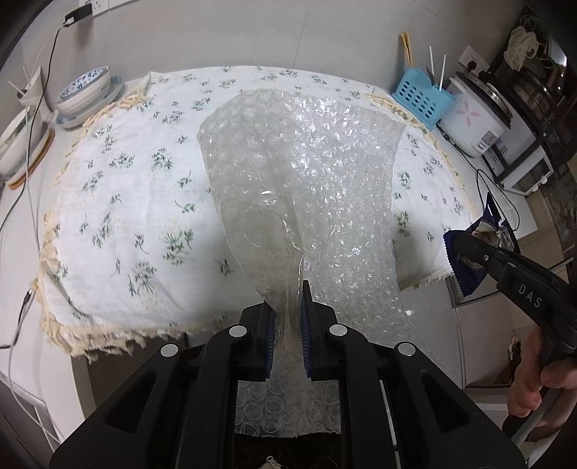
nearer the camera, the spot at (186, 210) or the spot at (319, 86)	the spot at (186, 210)
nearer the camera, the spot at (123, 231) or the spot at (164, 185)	the spot at (123, 231)
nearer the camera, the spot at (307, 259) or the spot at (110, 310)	the spot at (307, 259)
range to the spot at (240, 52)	15.4 inches
